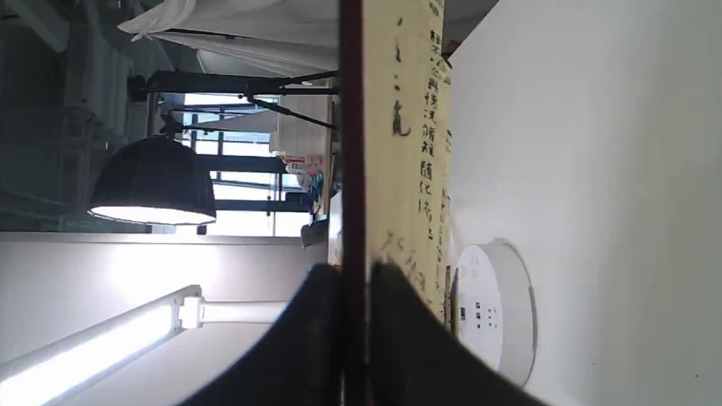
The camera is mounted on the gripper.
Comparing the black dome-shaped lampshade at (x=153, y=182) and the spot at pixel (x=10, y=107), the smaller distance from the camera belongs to the black dome-shaped lampshade at (x=153, y=182).
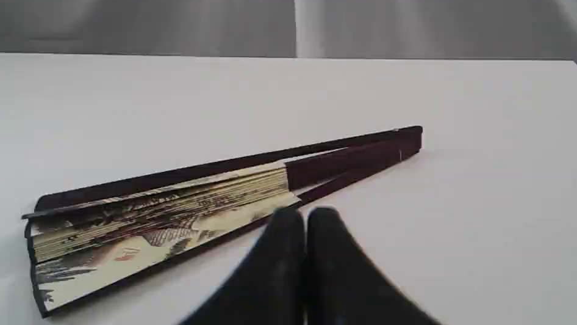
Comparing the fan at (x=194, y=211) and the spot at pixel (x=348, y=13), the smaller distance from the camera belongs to the fan at (x=194, y=211).
